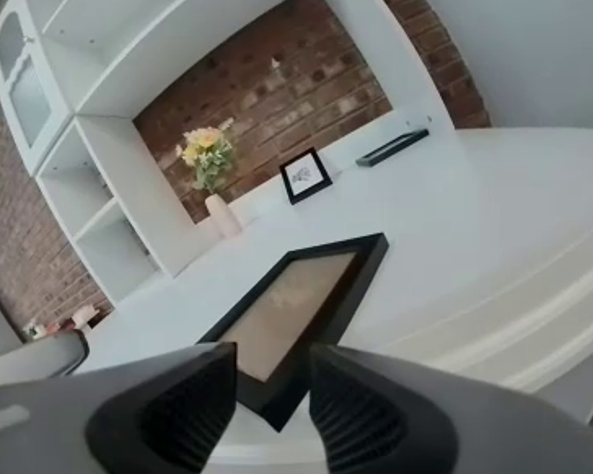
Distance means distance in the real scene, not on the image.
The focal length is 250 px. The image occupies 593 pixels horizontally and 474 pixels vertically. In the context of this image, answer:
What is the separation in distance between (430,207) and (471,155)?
12.6 cm

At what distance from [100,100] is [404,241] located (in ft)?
2.377

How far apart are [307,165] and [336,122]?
0.654 feet

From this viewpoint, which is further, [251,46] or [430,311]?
[251,46]

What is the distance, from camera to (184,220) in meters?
0.711

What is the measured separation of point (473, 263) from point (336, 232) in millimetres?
172

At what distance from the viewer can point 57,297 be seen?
3.568 ft

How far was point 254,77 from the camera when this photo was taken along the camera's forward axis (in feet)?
2.162

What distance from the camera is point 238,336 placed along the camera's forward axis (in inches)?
6.68

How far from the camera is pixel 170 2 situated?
1.646 feet

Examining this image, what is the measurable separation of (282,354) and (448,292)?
103 millimetres

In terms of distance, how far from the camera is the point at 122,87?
0.473 metres

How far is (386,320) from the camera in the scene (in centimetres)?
14.5

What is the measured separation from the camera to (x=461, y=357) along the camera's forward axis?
0.099 metres

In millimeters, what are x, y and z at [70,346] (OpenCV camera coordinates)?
(-142, 74, 114)

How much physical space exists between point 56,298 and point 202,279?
1491 mm

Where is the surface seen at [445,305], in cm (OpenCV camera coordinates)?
(8.5, 3.9, 13.0)

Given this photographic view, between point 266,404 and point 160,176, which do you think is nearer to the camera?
point 266,404

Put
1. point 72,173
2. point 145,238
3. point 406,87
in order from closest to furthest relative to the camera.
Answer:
point 406,87
point 145,238
point 72,173

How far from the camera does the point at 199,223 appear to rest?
752 millimetres

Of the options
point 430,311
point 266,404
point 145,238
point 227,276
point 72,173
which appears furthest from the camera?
point 72,173

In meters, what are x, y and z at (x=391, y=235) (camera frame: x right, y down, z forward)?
(0.089, -0.001, 0.225)

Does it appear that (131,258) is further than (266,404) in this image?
Yes
